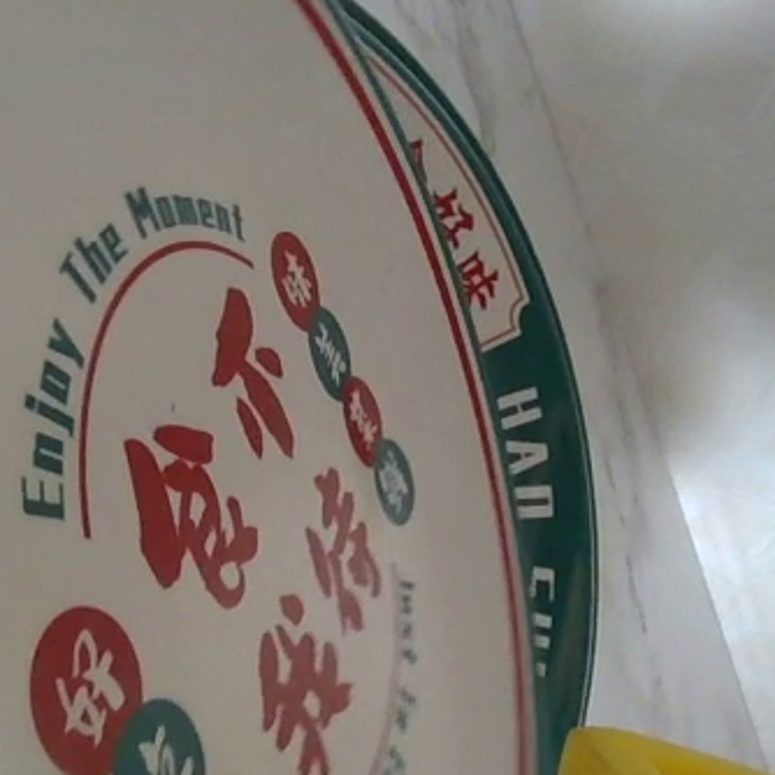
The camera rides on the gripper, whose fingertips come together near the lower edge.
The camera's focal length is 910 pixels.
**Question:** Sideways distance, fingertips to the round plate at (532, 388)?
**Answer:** Looks like 5.6 cm right.

